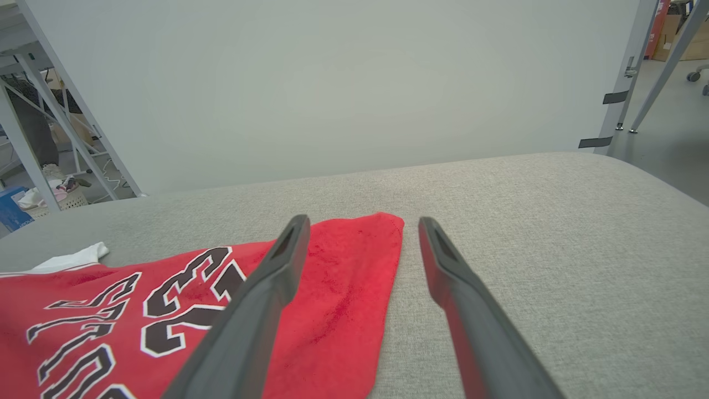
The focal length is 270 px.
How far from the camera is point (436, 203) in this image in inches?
12.61

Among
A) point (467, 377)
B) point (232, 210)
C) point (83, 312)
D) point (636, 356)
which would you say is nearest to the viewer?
point (467, 377)

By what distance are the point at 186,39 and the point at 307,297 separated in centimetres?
59.2

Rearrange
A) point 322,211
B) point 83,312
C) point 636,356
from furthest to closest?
point 322,211 → point 83,312 → point 636,356

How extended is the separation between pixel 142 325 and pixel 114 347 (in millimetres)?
22

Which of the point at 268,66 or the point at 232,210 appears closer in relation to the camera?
the point at 232,210

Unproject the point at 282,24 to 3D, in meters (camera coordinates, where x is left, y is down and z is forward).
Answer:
(0.134, -0.329, 0.505)

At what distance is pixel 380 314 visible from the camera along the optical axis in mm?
202

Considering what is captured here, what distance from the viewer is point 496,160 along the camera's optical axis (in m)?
0.41

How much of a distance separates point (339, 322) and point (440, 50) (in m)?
0.51

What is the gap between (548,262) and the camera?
22.5 cm

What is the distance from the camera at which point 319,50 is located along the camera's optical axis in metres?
0.53

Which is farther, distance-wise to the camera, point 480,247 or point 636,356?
point 480,247

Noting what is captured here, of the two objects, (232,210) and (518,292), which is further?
(232,210)

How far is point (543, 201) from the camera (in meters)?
0.30

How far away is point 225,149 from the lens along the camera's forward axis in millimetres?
674

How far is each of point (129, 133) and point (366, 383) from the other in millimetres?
824

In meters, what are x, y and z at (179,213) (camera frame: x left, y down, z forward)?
(0.250, 0.022, 0.387)

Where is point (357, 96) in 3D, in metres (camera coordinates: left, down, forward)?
(-0.008, -0.212, 0.566)

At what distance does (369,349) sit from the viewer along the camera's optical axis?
0.599ft

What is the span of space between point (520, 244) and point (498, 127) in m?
0.41

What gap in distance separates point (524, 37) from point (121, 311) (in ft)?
2.22

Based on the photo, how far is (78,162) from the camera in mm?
1862
